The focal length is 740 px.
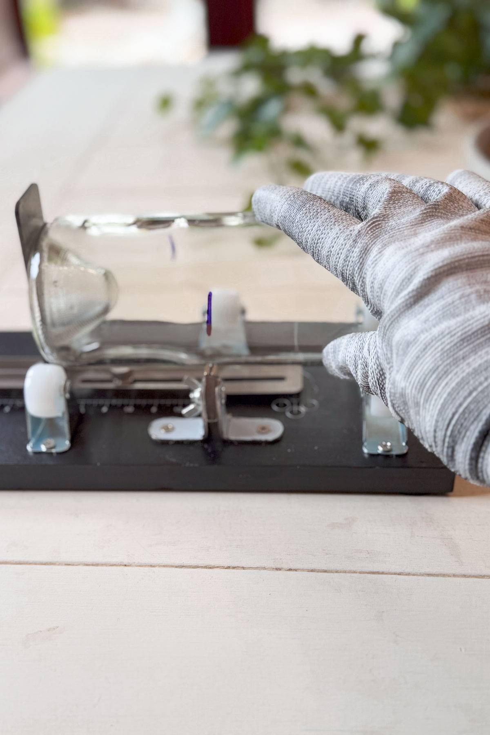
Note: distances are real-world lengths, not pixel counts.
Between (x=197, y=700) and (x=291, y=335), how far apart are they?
0.74 feet

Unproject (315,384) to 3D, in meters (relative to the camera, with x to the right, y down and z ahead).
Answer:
(0.04, 0.01, 0.47)

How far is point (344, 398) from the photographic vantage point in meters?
0.45

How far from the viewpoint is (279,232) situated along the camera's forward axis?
46 cm

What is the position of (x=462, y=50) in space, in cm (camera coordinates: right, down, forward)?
(33, -48, 111)

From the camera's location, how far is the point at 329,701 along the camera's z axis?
305 mm

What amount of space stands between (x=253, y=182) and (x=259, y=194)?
537 millimetres

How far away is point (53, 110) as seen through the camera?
1107mm

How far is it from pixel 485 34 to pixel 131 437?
0.96 metres

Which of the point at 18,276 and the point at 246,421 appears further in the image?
the point at 18,276

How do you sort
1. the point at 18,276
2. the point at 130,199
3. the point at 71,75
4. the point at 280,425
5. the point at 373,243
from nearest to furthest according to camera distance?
1. the point at 373,243
2. the point at 280,425
3. the point at 18,276
4. the point at 130,199
5. the point at 71,75

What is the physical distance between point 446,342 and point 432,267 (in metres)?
0.03

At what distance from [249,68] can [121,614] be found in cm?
95

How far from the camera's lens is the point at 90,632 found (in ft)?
1.10

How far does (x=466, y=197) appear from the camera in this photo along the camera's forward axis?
333 mm

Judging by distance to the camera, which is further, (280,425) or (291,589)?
(280,425)

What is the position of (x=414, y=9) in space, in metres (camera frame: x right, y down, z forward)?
(0.25, -0.53, 1.10)

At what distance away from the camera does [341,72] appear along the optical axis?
115cm

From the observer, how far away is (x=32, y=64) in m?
1.55

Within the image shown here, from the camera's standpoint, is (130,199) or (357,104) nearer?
(130,199)

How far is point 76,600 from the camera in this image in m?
0.35

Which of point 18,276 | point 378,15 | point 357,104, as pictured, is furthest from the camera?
point 378,15

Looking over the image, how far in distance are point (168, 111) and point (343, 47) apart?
2.07 ft
